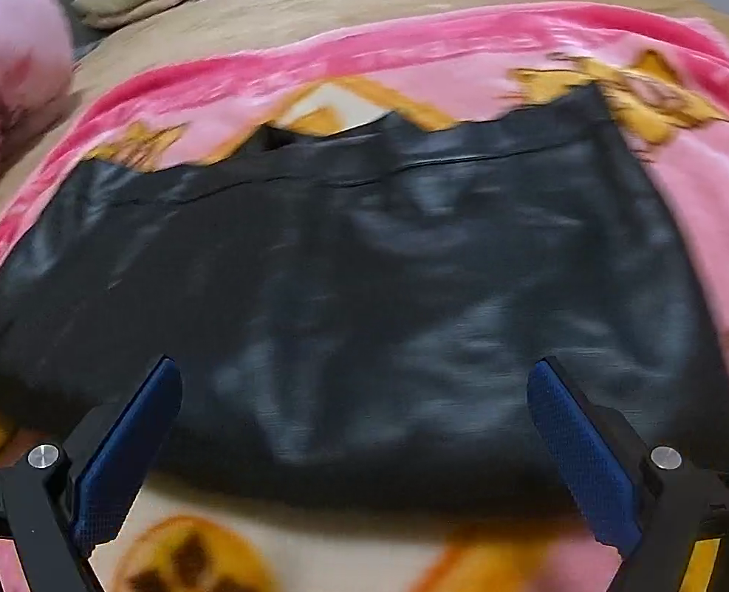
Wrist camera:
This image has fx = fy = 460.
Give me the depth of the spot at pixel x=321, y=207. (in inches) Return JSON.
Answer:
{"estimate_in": 10.5}
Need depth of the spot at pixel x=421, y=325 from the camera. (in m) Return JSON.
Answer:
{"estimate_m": 0.192}
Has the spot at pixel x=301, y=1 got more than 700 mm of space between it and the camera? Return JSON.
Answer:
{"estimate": true}
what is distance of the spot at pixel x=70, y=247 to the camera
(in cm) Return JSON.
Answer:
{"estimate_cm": 29.3}
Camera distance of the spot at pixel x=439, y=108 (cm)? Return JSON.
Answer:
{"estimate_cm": 39.2}
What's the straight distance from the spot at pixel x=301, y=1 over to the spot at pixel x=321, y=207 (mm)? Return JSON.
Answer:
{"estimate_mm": 974}
